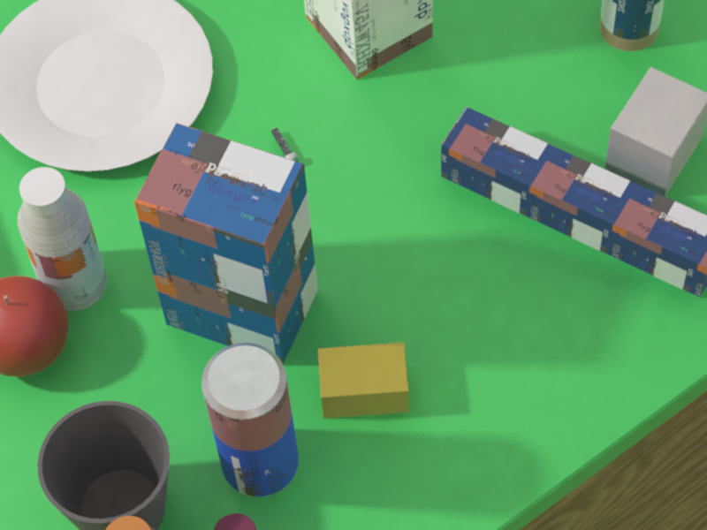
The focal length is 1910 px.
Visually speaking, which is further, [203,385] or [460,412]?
[460,412]

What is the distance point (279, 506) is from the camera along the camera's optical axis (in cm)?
129.3

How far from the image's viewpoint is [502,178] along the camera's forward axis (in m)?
1.37

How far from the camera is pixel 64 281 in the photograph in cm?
133.4

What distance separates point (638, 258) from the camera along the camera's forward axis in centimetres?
136.0

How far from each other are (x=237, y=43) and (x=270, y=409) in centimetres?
39.8

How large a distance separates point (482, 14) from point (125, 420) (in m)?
0.45

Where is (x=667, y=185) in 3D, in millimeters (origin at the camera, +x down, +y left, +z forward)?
(-57, -228, 1389)

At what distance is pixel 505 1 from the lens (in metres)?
1.49

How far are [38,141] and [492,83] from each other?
0.34 meters

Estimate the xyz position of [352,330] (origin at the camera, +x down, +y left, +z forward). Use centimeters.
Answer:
(4.7, 0.1, 135.6)

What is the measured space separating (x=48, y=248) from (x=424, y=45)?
355mm

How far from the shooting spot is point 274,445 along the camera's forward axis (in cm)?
123.0

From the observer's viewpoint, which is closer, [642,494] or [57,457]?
[57,457]

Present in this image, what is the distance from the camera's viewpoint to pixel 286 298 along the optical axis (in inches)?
50.93

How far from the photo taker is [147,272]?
138.6cm

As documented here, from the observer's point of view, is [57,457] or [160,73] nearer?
[57,457]

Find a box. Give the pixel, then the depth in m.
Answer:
(229,240), 1.210 m
